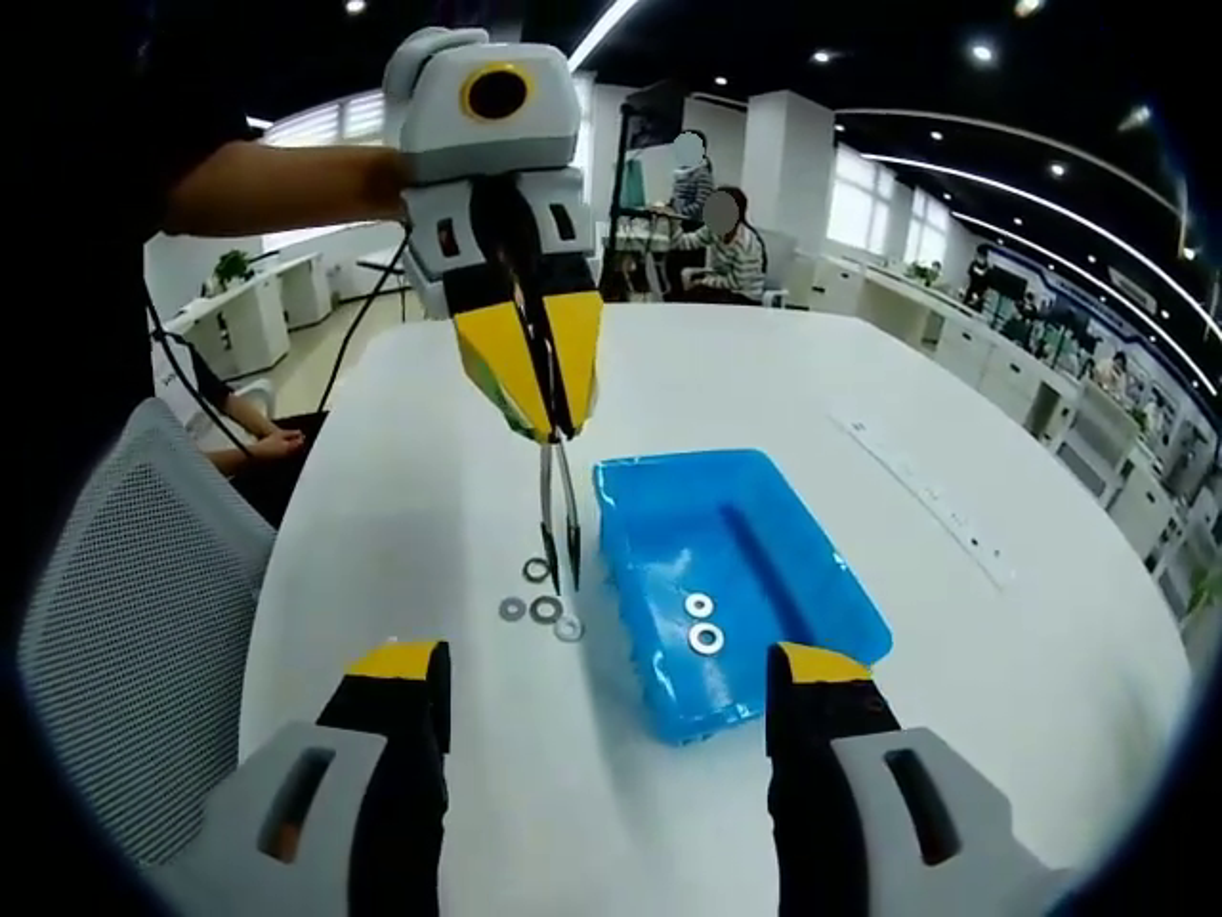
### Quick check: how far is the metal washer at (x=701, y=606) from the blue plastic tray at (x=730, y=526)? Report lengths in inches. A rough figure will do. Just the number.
3

